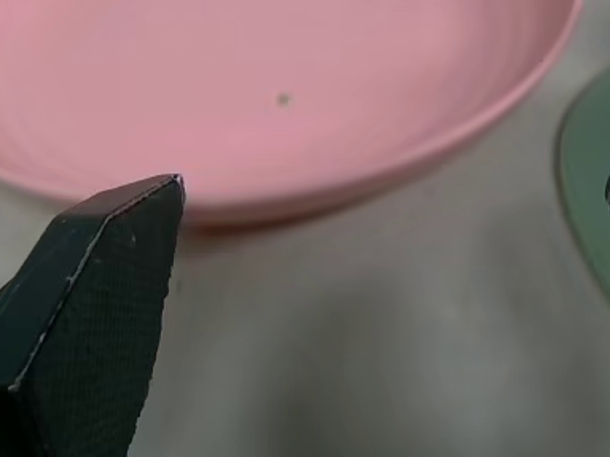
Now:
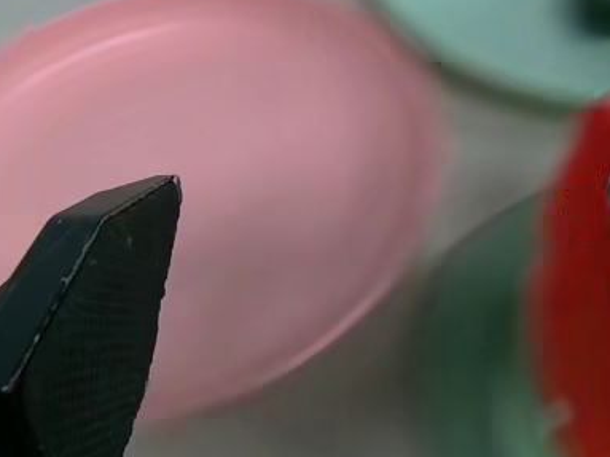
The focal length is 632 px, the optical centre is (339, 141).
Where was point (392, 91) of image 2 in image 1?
out of view
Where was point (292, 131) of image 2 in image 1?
out of view
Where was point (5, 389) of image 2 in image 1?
on the gripper
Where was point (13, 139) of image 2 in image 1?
out of view
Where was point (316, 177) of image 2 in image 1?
[417, 20]
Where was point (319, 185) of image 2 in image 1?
[422, 26]
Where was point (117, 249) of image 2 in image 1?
on the gripper
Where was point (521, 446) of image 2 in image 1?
out of view
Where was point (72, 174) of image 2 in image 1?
[133, 18]
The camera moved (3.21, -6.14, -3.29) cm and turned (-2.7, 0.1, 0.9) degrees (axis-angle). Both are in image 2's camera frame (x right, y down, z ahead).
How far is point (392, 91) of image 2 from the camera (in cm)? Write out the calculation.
Match in image 1: out of view, so can't triangulate
Depth: about 23.5 cm
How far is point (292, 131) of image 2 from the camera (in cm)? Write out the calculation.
Match in image 1: out of view, so can't triangulate
Depth: about 24.7 cm
